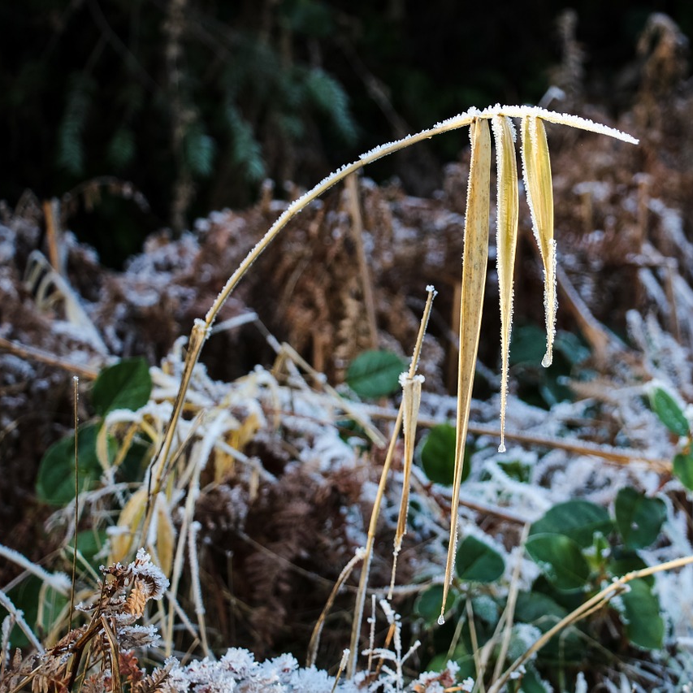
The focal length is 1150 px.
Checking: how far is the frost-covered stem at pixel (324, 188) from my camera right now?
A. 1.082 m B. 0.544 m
B.
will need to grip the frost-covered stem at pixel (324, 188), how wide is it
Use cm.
0.4 cm
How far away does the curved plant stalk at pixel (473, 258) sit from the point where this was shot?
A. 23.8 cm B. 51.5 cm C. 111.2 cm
B.
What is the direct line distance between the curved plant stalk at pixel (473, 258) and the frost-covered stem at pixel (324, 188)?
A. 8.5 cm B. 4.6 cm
A.
